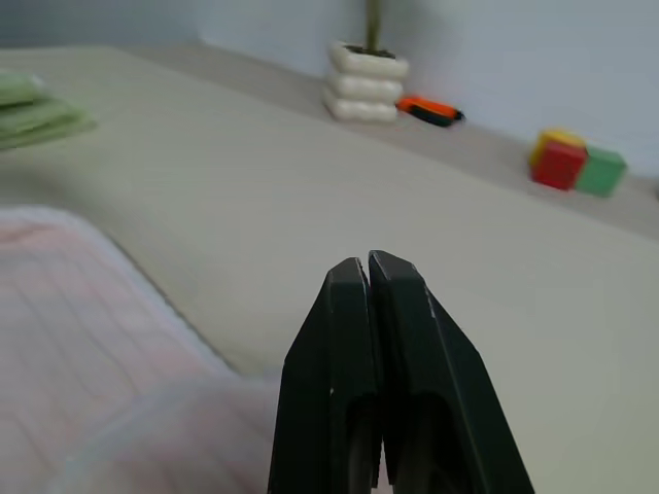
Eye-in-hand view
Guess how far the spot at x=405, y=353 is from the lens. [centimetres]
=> 6.1 centimetres
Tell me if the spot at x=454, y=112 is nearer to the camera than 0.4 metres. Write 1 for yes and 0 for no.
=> 0
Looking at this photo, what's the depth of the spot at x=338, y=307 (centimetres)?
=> 7.2 centimetres
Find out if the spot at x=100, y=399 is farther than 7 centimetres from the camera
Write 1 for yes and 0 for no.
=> 1
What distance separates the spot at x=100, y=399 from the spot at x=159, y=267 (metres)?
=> 0.084 metres
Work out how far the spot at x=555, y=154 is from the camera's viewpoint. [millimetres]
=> 421 millimetres
